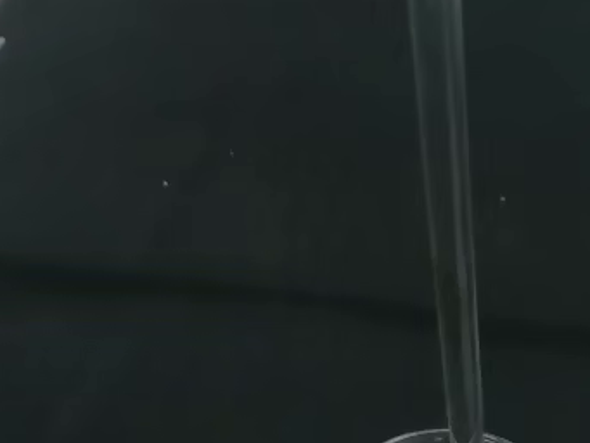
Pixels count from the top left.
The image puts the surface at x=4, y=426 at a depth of 463 mm.
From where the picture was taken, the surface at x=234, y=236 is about 520 mm away.
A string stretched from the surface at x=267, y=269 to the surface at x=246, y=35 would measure 205 mm.
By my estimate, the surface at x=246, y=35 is 650 mm from the camera.
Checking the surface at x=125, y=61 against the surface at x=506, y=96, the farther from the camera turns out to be the surface at x=125, y=61.
